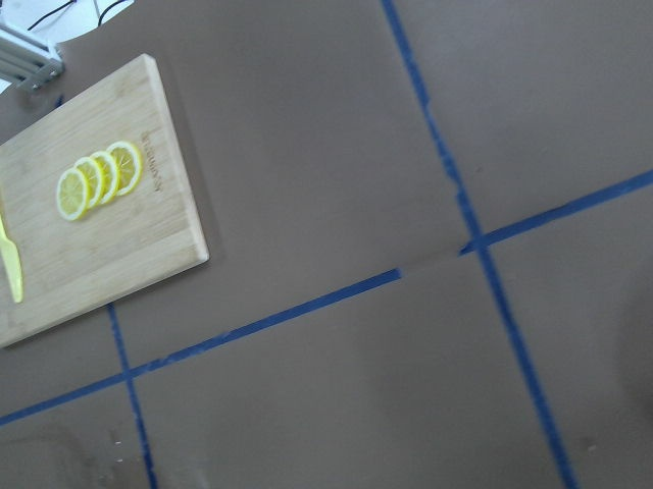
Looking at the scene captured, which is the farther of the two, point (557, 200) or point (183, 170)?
point (183, 170)

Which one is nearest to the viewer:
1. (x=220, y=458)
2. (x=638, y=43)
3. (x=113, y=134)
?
(x=638, y=43)

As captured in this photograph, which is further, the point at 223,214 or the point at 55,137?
the point at 55,137

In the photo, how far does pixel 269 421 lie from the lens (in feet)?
1.491

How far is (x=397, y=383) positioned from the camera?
41.4 centimetres

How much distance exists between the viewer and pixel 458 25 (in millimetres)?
412

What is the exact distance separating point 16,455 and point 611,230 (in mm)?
688

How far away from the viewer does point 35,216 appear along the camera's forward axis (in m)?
0.561

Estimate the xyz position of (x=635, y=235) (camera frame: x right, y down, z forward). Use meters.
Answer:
(0.233, -0.005, 0.357)

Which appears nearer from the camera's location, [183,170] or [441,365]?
[441,365]

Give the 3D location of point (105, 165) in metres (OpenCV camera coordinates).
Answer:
(-0.243, -0.085, 0.516)

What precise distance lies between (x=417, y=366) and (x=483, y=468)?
0.095 m

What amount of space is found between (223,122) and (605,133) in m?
0.351

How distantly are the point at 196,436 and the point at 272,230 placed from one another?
0.742ft

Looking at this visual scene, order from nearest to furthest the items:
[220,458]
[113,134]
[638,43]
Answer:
[638,43]
[220,458]
[113,134]

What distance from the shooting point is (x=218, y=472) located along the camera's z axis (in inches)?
18.53

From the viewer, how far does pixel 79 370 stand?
0.545 m

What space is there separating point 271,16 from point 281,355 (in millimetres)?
340

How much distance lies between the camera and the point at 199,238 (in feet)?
1.583

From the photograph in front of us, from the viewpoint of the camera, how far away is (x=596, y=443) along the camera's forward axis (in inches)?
14.11

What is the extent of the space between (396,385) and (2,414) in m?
0.504

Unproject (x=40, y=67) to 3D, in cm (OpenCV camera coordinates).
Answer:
(-34.0, -20.8, 55.7)

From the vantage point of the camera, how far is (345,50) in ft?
1.474
